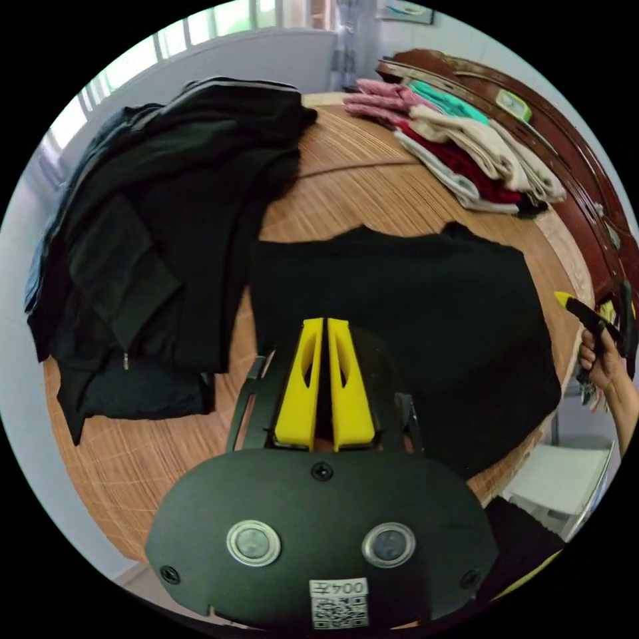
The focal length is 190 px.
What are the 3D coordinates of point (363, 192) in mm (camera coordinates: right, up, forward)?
(69, 218, 257)

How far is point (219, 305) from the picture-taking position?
0.190 meters

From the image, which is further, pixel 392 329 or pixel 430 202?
pixel 430 202

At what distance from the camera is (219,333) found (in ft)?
0.601

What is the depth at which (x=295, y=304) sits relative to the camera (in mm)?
191

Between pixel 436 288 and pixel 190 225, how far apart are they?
30.8cm

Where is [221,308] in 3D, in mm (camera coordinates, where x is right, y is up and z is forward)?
(-111, 20, 191)

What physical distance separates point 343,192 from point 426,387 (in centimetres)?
30.0

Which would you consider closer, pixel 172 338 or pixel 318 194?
pixel 172 338

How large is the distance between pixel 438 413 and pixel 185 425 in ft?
0.954

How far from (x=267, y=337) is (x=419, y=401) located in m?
0.169

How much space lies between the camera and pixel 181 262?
0.570 feet

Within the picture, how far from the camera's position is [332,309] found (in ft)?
0.621

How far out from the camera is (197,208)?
179 millimetres

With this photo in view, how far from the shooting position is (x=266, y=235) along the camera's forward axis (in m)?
0.233

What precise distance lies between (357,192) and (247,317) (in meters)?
0.256

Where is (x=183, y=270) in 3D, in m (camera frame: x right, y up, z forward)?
(-0.156, 0.064, 0.174)

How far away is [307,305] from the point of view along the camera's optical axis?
0.191m

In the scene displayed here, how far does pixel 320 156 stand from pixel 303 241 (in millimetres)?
242

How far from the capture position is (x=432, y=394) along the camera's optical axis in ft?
0.552

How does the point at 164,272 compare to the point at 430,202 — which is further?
the point at 430,202
